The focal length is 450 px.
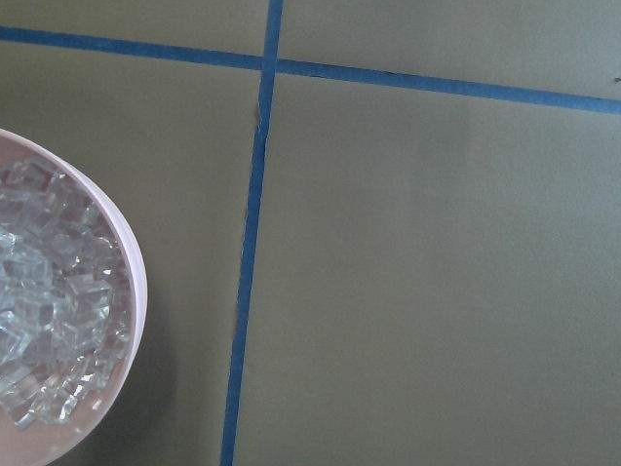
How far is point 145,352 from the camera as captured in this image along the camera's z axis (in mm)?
345

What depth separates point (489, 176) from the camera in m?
0.341

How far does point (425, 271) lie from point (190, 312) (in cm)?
18.2

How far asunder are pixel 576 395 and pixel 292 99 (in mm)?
319

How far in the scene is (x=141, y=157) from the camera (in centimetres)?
33.4

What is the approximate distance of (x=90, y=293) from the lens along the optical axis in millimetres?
284

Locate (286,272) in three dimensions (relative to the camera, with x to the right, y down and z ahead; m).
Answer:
(-0.019, 0.030, 0.343)

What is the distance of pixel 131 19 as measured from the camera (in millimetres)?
327

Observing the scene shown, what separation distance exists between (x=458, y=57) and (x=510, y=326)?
209 millimetres

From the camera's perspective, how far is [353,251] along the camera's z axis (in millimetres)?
343

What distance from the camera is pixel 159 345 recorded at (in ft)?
1.131

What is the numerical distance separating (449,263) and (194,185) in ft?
0.664

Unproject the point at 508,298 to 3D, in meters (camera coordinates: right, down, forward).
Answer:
(0.153, 0.051, 0.348)

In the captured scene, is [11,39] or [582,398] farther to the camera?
[582,398]

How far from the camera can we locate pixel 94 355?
0.950 feet

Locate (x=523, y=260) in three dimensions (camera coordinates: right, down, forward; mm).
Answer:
(164, 21, 346)

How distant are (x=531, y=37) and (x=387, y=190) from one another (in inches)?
6.15

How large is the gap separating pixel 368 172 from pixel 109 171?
19.3 centimetres

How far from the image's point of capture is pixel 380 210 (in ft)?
1.119

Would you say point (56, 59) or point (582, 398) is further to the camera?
point (582, 398)
